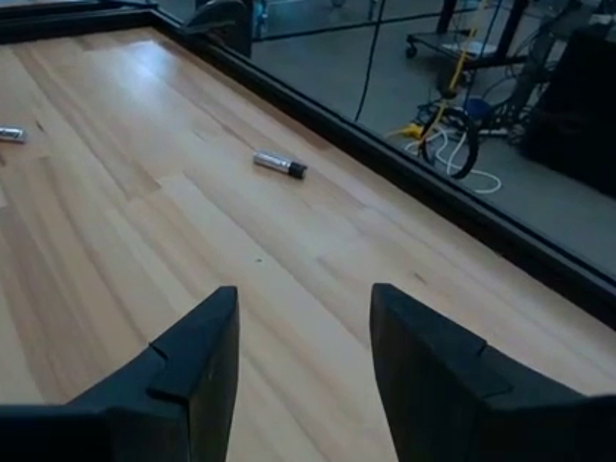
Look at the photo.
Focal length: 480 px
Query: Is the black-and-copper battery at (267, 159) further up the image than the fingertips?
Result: yes
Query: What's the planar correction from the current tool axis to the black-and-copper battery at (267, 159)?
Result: right: 0.1 inches / down: 1.1 inches
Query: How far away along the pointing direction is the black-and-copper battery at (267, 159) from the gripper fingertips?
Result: 10.6 inches
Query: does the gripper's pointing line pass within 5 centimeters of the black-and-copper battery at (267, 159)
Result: yes
